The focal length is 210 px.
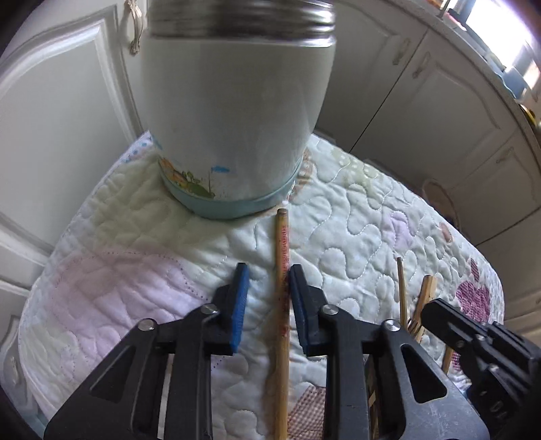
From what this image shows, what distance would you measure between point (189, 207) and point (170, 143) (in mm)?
54

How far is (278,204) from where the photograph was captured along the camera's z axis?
149mm

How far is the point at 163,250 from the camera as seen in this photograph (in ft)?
0.395

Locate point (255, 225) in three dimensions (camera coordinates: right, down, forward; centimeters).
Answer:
(-0.8, 0.2, 13.9)

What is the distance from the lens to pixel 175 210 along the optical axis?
133 millimetres

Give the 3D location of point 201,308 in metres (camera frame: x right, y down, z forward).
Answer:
(-0.028, 0.036, 0.079)

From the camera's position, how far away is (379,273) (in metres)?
0.138

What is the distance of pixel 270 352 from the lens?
0.107 metres

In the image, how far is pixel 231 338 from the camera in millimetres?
68

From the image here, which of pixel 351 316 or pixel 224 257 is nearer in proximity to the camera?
pixel 351 316

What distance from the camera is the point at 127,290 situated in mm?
104

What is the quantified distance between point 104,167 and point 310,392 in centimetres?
41.9

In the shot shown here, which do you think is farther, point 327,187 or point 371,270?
point 327,187

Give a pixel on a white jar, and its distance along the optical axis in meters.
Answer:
(236, 118), 0.071 meters

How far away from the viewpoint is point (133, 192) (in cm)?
13.2

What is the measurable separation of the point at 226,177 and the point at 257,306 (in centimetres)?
7.6

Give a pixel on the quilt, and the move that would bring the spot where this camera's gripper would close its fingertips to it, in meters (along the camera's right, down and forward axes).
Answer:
(135, 270), offset (-0.084, -0.003, -0.020)

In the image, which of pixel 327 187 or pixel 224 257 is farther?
pixel 327 187

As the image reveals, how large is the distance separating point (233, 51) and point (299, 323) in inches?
4.06
